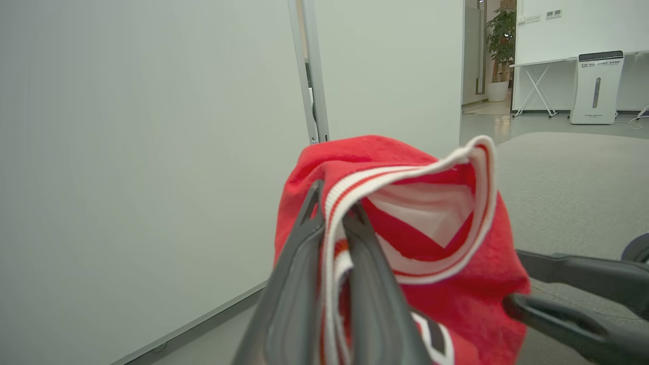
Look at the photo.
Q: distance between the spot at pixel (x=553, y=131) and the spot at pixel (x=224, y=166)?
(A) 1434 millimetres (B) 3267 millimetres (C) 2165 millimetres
(B) 3267 millimetres
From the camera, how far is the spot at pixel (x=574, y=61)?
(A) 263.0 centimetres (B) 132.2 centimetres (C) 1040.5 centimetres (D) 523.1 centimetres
(A) 263.0 centimetres
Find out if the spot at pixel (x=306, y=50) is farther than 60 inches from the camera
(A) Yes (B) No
(B) No
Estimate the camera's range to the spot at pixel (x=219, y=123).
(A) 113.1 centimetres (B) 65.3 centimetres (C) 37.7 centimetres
(B) 65.3 centimetres
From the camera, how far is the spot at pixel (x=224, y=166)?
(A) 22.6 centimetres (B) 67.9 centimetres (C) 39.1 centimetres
(B) 67.9 centimetres
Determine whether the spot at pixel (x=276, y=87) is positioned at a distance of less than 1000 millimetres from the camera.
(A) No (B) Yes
(B) Yes
